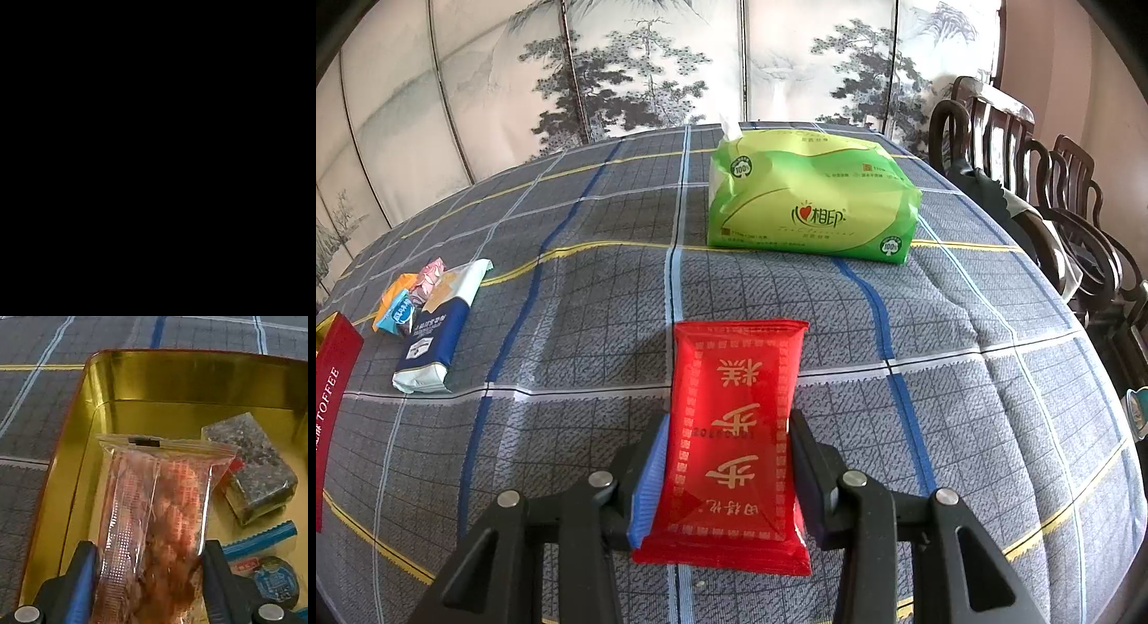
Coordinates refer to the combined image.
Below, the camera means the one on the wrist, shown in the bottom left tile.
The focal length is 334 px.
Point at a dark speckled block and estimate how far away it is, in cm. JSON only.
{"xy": [251, 472], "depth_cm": 17.9}
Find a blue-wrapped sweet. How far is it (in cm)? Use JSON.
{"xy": [276, 577], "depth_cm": 14.8}
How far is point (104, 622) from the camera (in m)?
0.103
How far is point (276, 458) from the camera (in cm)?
18.4
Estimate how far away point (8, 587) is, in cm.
16.9
